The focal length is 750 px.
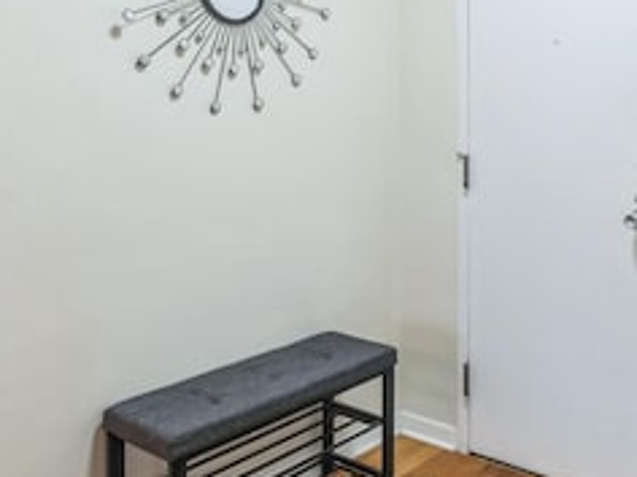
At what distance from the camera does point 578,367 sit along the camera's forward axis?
2.52 m

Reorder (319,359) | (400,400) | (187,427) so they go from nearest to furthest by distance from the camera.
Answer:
(187,427), (319,359), (400,400)

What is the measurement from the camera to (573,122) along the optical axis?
239 centimetres

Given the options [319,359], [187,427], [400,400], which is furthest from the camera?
[400,400]

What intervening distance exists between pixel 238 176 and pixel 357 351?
69 cm

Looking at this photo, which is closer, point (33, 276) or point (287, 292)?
point (33, 276)

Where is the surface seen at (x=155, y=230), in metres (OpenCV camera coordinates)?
(-0.44, -0.04, 2.37)

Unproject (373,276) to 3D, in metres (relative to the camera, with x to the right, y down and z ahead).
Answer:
(0.24, 0.14, 3.05)

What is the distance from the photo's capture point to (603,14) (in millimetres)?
2235

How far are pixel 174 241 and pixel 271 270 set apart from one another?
387mm

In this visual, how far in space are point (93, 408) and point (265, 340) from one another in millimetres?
565

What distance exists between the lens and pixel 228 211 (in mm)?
2534

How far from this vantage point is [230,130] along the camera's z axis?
2.50 m

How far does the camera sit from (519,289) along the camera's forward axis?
266cm

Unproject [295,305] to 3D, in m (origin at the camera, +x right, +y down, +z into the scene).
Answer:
(-0.05, 0.22, 2.77)

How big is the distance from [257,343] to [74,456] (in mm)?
598

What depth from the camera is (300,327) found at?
2795 millimetres

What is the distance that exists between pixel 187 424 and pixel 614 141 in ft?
4.82

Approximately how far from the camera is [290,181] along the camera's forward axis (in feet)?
8.84

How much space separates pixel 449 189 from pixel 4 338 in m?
1.49

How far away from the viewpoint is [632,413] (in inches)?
94.1

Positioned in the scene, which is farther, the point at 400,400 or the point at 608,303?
the point at 400,400
